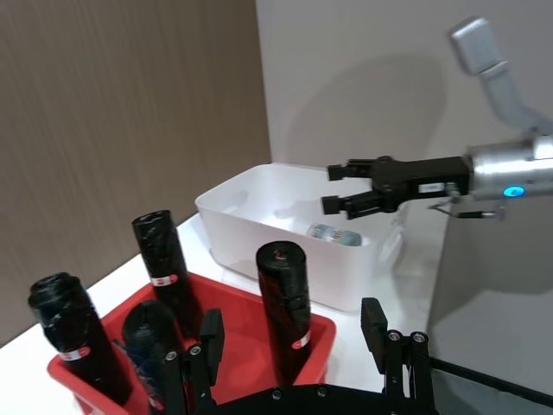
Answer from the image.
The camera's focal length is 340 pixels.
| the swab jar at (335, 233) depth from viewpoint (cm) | 61.8 |
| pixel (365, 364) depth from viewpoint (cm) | 38.2 |
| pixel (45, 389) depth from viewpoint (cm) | 38.7 |
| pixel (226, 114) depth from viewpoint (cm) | 79.6 |
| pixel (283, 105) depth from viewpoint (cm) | 90.8 |
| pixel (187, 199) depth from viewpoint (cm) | 72.7 |
